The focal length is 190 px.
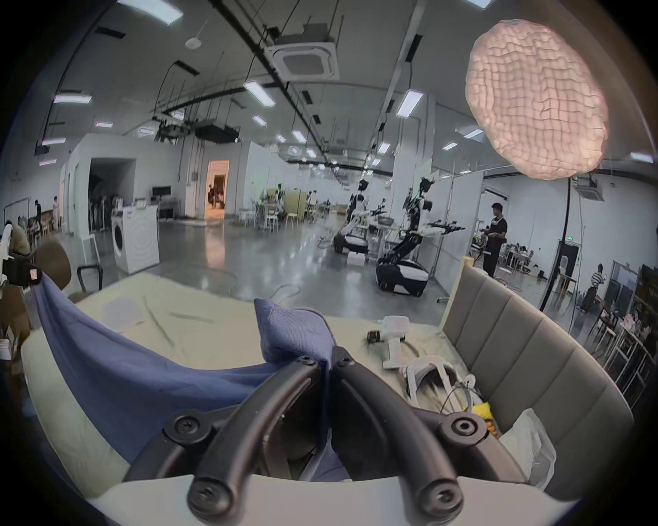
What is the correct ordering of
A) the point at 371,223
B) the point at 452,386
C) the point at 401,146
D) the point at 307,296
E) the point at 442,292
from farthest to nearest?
1. the point at 401,146
2. the point at 371,223
3. the point at 442,292
4. the point at 307,296
5. the point at 452,386

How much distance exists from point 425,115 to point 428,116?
10.2 cm

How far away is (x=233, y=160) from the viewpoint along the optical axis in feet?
18.999

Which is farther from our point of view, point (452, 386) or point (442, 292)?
point (442, 292)

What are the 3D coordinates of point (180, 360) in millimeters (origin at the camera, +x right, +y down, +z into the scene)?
(-500, 327, 472)

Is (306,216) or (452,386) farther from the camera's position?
(306,216)

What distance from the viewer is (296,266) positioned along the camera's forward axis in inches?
116.71

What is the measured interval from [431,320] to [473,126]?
263.52 inches

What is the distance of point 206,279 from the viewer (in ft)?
6.816

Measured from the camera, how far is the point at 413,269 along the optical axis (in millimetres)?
2360

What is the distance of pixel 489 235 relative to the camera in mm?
2822

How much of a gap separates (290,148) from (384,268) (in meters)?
6.462

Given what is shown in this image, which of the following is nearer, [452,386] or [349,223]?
[452,386]

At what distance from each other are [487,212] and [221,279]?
8177 millimetres

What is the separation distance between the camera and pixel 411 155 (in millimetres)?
4820

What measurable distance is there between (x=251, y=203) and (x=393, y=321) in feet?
22.841

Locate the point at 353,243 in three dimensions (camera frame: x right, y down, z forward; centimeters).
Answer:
(46.9, -38.6, 370.6)

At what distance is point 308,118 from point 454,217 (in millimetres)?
6079

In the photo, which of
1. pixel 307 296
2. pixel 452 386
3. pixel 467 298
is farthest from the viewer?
pixel 307 296

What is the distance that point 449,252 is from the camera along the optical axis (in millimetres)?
2615

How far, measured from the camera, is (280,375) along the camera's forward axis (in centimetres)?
7.4

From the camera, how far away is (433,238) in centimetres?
326.0

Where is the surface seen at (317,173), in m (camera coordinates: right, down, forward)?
(-0.445, -3.284, 6.589)
